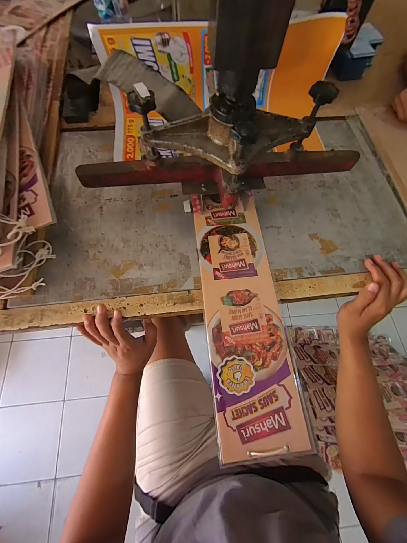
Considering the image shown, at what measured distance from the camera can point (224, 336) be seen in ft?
1.170

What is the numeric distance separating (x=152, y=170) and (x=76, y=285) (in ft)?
0.767

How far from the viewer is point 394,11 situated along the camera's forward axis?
77.4 centimetres

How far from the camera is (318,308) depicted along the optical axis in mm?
1263

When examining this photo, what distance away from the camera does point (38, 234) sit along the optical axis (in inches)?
15.88

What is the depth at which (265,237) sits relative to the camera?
425mm

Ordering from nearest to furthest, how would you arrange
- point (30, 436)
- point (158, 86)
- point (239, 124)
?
point (239, 124)
point (158, 86)
point (30, 436)

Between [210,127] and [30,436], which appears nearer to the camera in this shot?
[210,127]

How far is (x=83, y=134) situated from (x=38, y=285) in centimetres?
36.9

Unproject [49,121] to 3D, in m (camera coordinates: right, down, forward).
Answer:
(-0.352, -0.342, 0.510)

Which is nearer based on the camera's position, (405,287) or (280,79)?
(405,287)

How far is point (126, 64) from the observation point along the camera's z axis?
1.179ft

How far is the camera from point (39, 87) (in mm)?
520

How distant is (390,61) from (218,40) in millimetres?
821

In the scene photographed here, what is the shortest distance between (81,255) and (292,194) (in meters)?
0.433

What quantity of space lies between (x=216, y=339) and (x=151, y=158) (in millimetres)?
306

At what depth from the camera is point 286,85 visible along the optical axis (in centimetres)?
50.8

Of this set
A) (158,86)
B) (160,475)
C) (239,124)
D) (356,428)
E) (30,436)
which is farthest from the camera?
(30,436)

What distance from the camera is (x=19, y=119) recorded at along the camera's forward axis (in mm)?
442

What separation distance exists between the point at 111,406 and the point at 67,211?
384 millimetres

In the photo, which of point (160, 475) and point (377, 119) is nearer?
point (160, 475)

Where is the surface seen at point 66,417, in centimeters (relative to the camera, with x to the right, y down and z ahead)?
(-66.9, 71.2, 108.5)

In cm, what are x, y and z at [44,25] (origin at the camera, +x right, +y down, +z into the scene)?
(-44.9, -69.1, 62.7)
